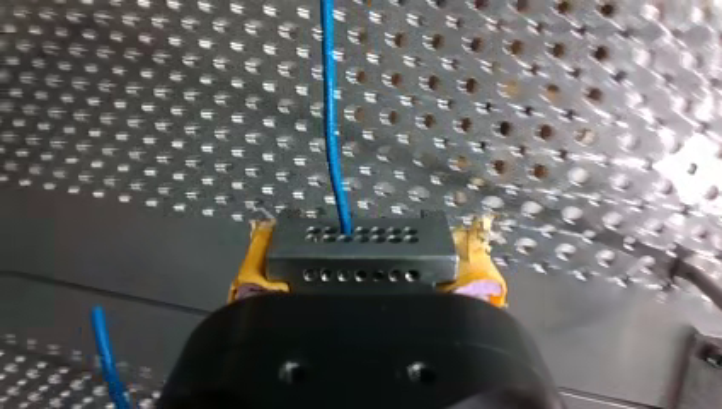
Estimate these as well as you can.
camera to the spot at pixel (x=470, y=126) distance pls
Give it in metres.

0.273 metres

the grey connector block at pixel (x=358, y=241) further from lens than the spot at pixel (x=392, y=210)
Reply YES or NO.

NO

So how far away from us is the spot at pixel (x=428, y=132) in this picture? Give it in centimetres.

27.9 centimetres

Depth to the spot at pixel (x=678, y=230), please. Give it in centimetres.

25.9 centimetres

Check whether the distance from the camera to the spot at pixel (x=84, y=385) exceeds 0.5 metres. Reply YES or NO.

NO

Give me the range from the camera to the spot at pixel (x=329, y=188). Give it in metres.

0.300 metres

